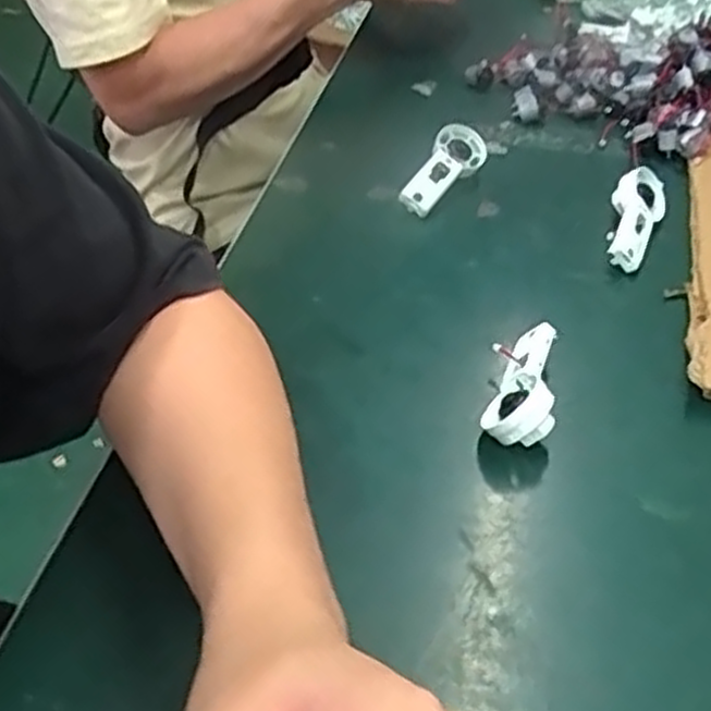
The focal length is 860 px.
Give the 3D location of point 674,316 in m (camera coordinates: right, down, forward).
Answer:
(0.206, -0.025, 0.548)

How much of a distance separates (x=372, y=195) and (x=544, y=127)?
0.191 meters

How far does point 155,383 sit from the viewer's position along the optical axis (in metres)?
0.372

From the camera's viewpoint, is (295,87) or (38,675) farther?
(295,87)

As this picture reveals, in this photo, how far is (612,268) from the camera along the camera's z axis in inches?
22.96

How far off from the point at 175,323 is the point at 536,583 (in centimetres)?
20.8

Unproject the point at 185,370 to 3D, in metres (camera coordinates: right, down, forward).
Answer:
(-0.071, 0.006, 0.365)

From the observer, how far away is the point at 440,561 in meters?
0.411

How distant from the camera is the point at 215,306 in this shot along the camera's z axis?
0.408m

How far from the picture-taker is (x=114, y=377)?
39.6 cm

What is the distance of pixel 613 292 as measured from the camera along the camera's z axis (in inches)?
22.56

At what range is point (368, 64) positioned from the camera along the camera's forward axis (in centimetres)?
90.9

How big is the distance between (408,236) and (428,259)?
37 mm

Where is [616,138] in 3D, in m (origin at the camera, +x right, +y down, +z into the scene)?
(0.221, -0.183, 0.723)

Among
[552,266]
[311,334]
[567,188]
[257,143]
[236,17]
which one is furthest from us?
[257,143]

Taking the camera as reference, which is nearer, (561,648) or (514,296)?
(561,648)

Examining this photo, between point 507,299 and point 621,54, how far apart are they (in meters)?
0.369

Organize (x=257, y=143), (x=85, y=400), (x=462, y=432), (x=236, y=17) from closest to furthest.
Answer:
(x=85, y=400), (x=462, y=432), (x=236, y=17), (x=257, y=143)

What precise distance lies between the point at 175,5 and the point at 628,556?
66.2 cm

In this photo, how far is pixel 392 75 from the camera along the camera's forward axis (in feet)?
2.933

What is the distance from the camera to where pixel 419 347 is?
511 millimetres

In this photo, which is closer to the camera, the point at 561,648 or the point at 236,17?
the point at 561,648

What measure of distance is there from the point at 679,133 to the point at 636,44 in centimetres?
15.5
